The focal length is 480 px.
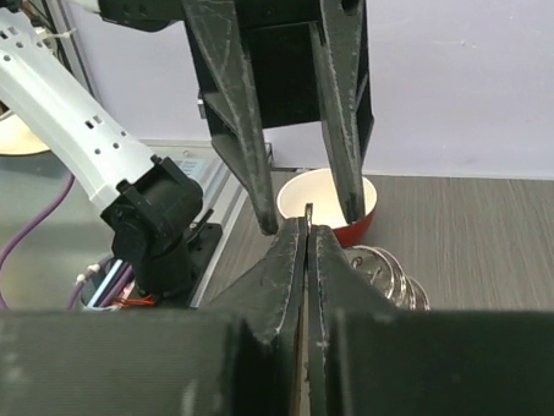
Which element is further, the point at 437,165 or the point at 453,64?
the point at 437,165

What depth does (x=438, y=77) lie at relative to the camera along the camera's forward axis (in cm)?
64.6

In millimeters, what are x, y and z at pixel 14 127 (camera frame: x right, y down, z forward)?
(-468, -144, 881)

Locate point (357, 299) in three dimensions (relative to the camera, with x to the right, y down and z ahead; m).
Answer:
(0.015, 0.016, 0.086)

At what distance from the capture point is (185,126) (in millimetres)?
802

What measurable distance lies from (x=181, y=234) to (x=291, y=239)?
383 mm

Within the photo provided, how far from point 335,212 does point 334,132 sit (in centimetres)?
42.5

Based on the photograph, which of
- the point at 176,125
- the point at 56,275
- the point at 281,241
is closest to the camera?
the point at 281,241

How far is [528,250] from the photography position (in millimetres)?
534

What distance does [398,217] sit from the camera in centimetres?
60.6

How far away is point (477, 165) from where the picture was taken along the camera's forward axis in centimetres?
71.5

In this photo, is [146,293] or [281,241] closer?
[281,241]

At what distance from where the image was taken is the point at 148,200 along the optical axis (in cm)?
46.1

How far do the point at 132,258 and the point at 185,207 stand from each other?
7.1 cm

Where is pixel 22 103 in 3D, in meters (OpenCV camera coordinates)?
(-0.224, -0.093, 0.434)

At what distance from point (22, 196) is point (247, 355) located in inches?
31.45

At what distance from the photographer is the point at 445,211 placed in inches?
23.74

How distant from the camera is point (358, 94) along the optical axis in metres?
0.194

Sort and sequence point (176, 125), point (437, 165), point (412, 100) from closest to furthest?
point (412, 100), point (437, 165), point (176, 125)

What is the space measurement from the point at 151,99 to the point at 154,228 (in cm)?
39.0

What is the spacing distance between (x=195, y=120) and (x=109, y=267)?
0.295 m

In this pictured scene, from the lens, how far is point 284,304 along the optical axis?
8.4 cm

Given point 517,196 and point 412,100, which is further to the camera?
point 412,100
